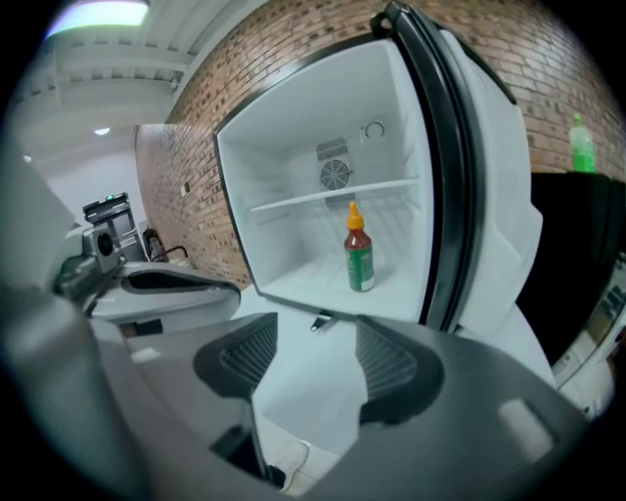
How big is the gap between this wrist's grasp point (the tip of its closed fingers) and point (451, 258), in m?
0.153

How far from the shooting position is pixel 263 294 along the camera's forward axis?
384mm

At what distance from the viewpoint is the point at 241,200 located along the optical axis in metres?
0.327

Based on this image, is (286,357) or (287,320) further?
(287,320)

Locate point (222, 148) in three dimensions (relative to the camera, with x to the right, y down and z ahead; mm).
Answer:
(-215, -224, 271)

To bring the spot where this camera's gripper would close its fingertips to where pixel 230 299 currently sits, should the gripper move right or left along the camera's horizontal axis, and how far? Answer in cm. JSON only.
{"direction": "left", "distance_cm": 5.8}

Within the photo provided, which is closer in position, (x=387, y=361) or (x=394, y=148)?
(x=387, y=361)

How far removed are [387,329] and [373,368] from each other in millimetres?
37

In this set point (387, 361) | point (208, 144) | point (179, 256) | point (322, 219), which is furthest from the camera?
point (179, 256)

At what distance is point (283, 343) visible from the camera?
0.278m

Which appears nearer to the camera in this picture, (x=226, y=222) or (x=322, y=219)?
(x=322, y=219)

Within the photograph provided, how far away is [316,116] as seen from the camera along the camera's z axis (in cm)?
27.6

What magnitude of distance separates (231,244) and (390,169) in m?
1.172

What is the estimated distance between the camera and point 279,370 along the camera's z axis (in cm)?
22.6

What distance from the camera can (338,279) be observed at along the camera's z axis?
0.359 m

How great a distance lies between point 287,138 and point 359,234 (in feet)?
1.107

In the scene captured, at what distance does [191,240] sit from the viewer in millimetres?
1549

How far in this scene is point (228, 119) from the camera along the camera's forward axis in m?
0.228

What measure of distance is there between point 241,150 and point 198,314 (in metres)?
0.386

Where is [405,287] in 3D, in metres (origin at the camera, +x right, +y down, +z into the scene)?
(0.187, 0.088, 0.274)

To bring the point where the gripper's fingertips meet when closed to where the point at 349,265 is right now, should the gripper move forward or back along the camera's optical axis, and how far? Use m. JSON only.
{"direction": "forward", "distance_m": 0.177}

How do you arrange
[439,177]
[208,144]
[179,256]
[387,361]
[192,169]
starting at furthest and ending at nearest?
1. [179,256]
2. [192,169]
3. [208,144]
4. [439,177]
5. [387,361]

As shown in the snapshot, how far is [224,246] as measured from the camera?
1160 mm

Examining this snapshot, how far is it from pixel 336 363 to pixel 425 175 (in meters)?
0.312

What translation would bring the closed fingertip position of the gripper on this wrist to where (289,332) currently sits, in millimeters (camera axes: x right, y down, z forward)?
(-53, 145, 197)

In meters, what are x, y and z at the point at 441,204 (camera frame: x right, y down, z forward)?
(0.133, -0.042, 0.125)

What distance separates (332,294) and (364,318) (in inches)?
8.85
